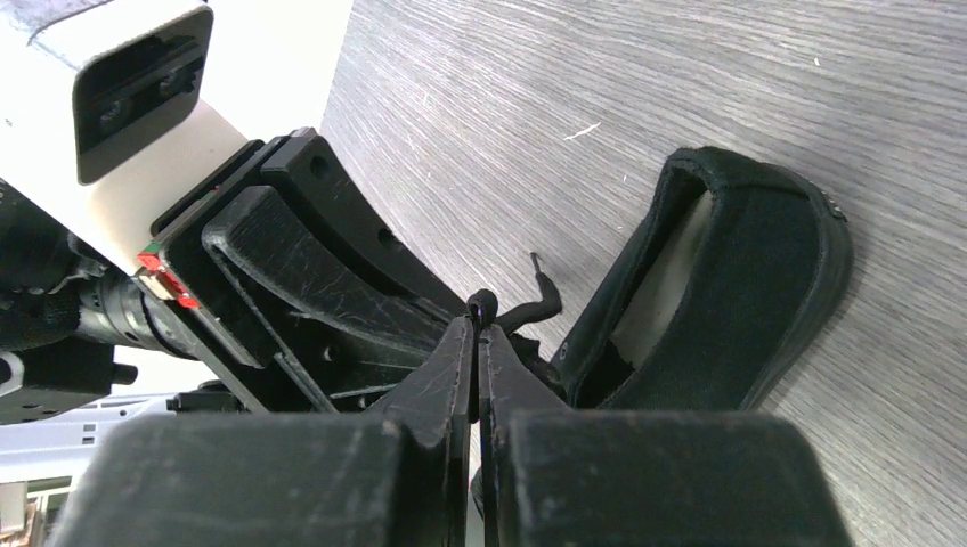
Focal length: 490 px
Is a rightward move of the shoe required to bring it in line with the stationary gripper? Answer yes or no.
No

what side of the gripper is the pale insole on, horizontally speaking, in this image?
Right

